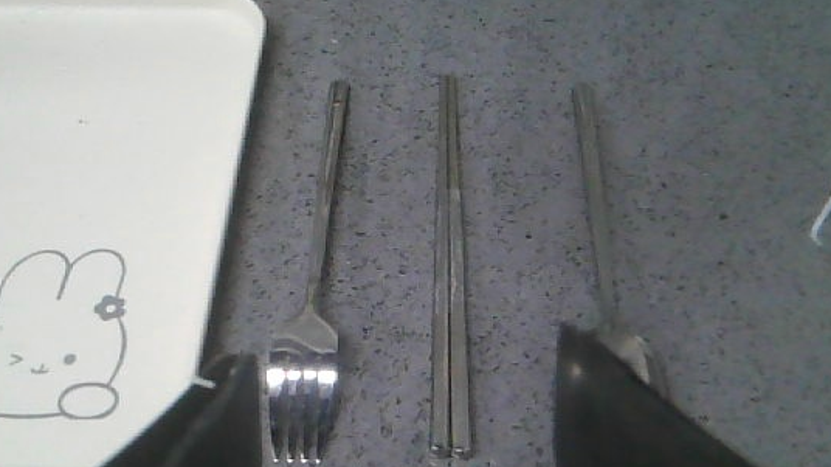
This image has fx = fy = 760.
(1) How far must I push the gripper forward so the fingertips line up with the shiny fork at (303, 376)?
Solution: 13.8 centimeters
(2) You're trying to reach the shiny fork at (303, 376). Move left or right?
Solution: left
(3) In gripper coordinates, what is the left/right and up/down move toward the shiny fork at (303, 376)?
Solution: 3.8 centimeters to the left, then 8.7 centimeters down
